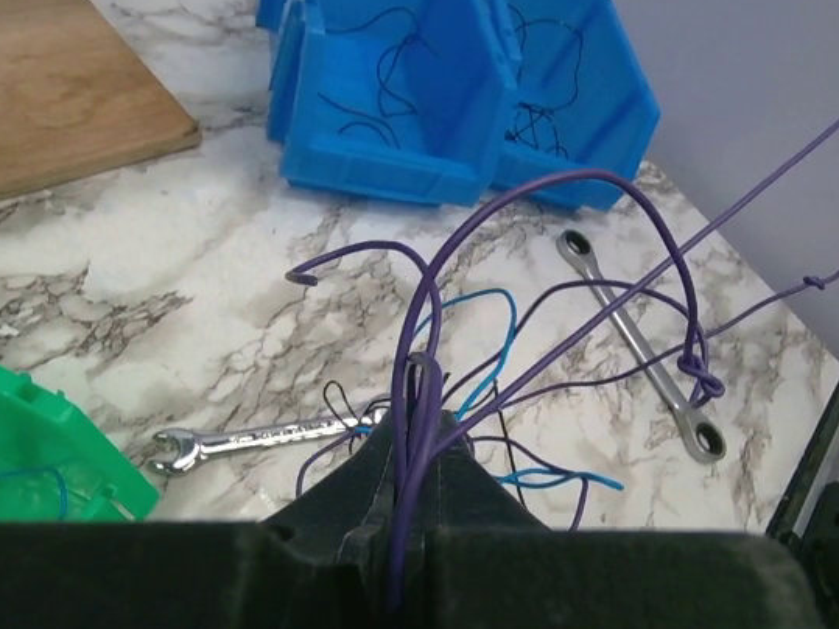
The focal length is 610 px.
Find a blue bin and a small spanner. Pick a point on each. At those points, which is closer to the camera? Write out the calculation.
Blue bin: pixel (391, 83), depth ≈ 54.4 cm
Small spanner: pixel (195, 447), depth ≈ 31.6 cm
Comparison: 31.6 < 54.4
Answer: small spanner
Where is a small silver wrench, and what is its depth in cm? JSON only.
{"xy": [702, 439], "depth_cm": 49.9}
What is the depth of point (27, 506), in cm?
27.1
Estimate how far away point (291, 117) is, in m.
0.38
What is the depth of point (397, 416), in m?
0.13
